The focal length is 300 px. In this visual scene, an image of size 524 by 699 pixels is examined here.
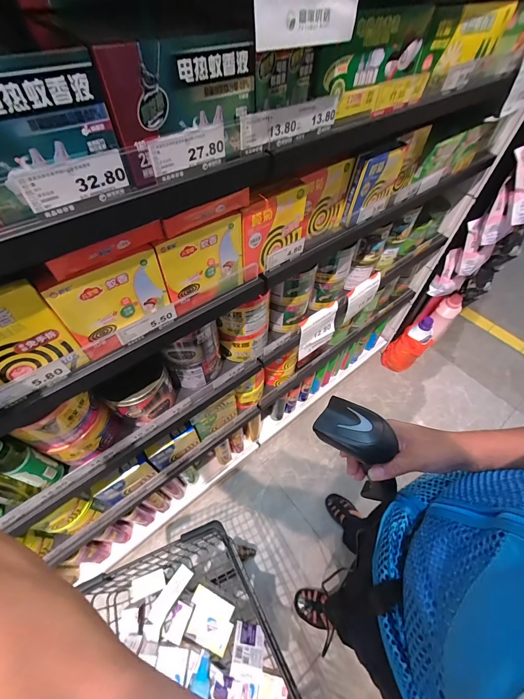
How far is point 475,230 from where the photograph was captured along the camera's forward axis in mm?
985

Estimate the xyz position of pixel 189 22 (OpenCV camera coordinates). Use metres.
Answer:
(-0.100, -0.449, 0.405)

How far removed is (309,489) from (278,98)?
1.259 m

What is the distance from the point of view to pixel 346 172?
53.5cm

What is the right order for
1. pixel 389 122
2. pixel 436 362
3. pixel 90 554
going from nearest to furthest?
pixel 389 122, pixel 90 554, pixel 436 362

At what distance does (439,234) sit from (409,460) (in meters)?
0.986

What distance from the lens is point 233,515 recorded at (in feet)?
3.847

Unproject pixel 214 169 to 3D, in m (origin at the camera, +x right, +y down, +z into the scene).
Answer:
(-0.057, -0.213, 0.349)

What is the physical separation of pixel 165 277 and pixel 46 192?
0.538 ft

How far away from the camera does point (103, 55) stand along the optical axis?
236mm

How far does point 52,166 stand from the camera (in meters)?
0.257

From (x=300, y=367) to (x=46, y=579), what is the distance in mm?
874

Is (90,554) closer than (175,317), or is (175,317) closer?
(175,317)

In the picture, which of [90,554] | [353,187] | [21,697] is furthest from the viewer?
[90,554]

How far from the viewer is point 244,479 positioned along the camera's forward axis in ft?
4.125

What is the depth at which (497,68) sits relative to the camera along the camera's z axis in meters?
0.597

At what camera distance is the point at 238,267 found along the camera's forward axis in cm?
48.8

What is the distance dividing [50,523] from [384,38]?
1.039 metres

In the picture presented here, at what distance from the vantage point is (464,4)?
49.5 cm

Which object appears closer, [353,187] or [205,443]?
[353,187]

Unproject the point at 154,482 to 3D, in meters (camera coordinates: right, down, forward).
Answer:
(-0.298, 0.367, 0.818)

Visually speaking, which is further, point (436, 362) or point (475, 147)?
point (436, 362)

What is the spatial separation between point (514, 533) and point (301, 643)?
3.535 feet
